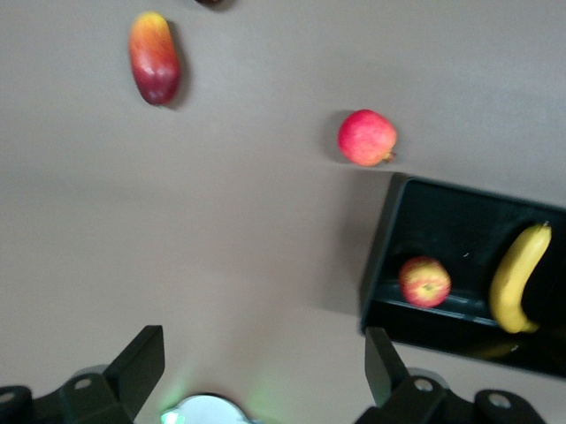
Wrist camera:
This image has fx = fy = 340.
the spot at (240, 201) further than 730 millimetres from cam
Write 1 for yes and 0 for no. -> 0
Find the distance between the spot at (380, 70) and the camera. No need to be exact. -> Estimated at 488 millimetres.
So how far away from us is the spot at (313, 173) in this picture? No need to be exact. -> Close to 539 millimetres.
